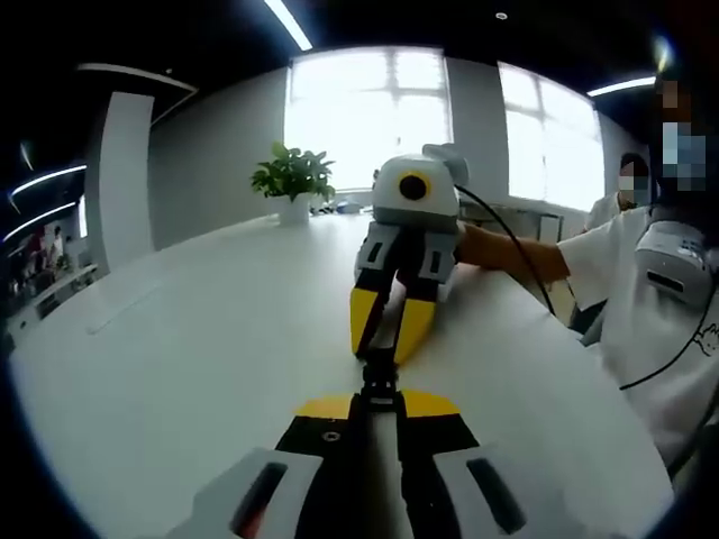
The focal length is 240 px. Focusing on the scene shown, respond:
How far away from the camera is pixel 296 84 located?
1866mm

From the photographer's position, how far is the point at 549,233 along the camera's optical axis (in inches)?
82.63

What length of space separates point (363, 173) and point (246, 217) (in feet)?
4.49

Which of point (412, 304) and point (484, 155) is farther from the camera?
point (484, 155)

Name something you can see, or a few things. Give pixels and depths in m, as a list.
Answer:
- white table (191,337): 0.183 m
- potted plant (290,180): 0.853 m
- black plastic buckle (379,382): 0.132 m

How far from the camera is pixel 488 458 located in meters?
0.05

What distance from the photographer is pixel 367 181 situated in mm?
2261

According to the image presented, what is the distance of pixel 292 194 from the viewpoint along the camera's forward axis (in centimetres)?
84.5

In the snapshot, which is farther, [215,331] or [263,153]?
[263,153]

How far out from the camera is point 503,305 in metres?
0.23

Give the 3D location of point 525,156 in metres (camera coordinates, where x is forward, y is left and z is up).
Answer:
(1.909, -1.681, 1.375)

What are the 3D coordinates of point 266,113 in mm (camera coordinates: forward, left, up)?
(1917, 1127, 1838)

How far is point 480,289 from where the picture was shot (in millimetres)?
271

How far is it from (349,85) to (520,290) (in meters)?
2.68

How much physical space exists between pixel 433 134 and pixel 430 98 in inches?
17.18

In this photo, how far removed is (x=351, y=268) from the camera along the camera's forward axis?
356mm

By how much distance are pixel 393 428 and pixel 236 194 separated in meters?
2.82
